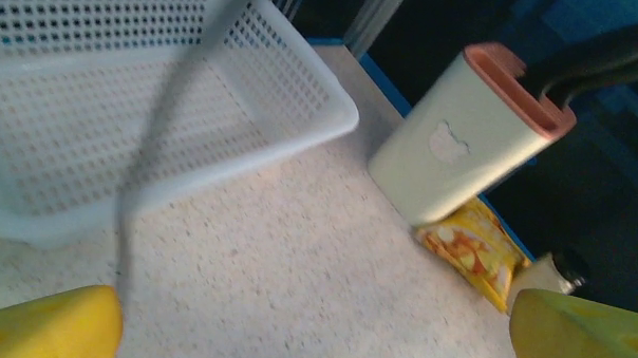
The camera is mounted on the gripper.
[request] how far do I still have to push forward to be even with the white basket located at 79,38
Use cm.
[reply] 36.2 cm
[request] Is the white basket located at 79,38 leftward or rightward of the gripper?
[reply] left
